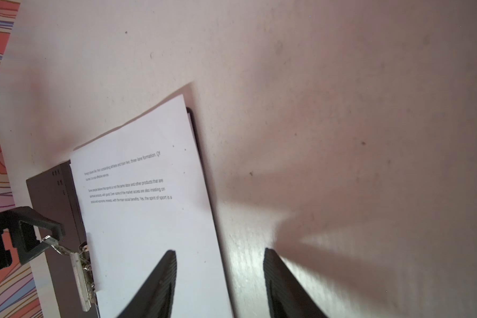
Q1. Does the files at (148, 219) have to be shifted right or left in the frame to come in line with the gripper?
A1. Right

Q2. Is the metal spine clip at (81, 272) within 0.12 meters of the gripper fingertips along a straight line? True or false?
A2. False

Q3. If the files at (148, 219) is your reference, is the metal spine clip at (81, 272) up or down in this image?
A3. Down

Q4. Is the gripper's fingertip position past the files at (148, 219) after moving 0.03 meters forward? True or false?
A4. False

